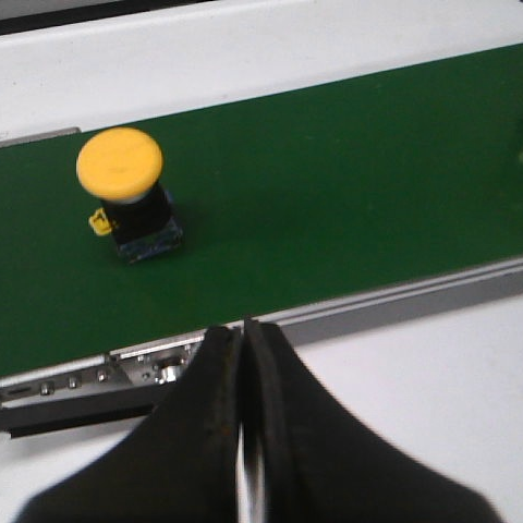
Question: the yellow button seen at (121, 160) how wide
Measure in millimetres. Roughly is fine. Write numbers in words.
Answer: thirty-eight millimetres

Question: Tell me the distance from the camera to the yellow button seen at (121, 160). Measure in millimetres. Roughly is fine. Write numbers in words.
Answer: two hundred forty-two millimetres

